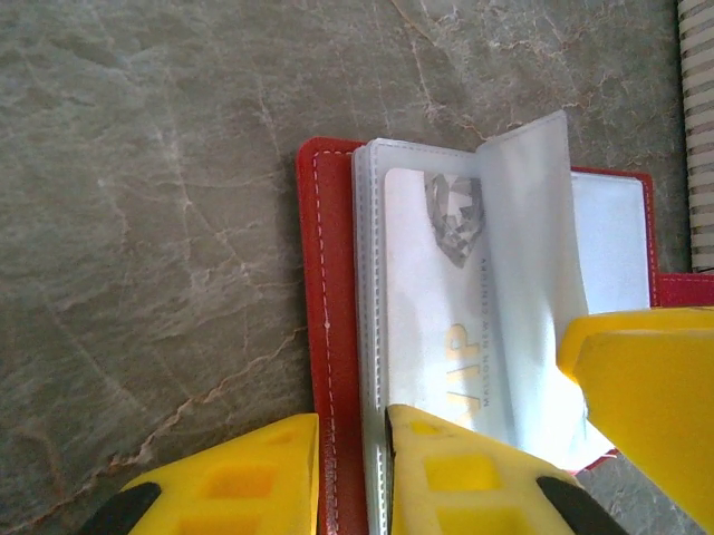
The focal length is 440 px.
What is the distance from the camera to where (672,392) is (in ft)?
0.229

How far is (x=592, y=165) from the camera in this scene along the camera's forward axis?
169 mm

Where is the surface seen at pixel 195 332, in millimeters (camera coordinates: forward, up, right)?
(85, -13, -30)

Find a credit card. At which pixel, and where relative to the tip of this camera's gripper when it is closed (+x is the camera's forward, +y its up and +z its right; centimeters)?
(446, 334), offset (1.0, 1.9, 2.1)

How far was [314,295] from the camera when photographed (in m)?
0.093

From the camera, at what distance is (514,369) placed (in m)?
0.115

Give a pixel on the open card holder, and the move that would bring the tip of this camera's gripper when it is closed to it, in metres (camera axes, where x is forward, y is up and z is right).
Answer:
(330, 279), offset (0.001, 0.032, -0.006)

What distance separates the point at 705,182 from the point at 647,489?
139 millimetres

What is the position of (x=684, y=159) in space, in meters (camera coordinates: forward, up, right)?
(0.216, 0.054, 0.166)

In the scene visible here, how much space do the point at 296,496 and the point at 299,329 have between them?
1.64 inches

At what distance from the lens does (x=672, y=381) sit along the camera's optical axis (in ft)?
0.230

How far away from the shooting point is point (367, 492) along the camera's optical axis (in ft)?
0.312

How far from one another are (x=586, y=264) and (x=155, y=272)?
13.2 centimetres

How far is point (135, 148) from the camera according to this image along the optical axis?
0.081m

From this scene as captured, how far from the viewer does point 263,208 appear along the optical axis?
94 mm

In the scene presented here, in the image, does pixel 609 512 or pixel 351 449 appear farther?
pixel 609 512

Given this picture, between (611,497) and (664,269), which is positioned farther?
(664,269)

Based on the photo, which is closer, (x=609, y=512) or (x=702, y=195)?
(x=609, y=512)
